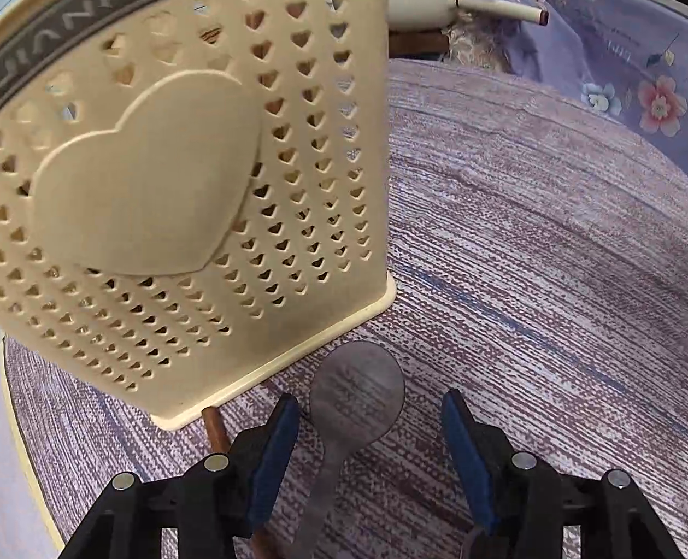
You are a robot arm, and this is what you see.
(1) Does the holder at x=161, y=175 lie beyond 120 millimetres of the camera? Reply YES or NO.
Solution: NO
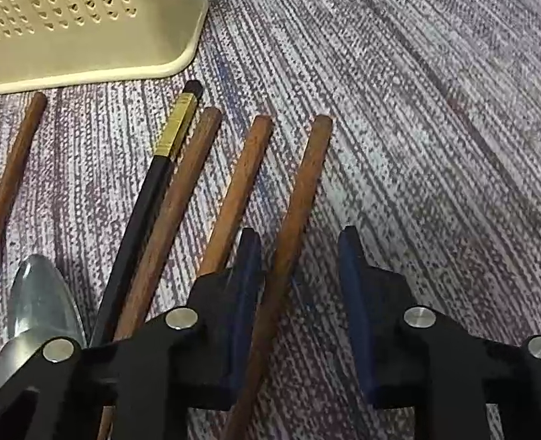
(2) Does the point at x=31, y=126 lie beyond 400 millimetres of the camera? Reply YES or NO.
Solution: NO
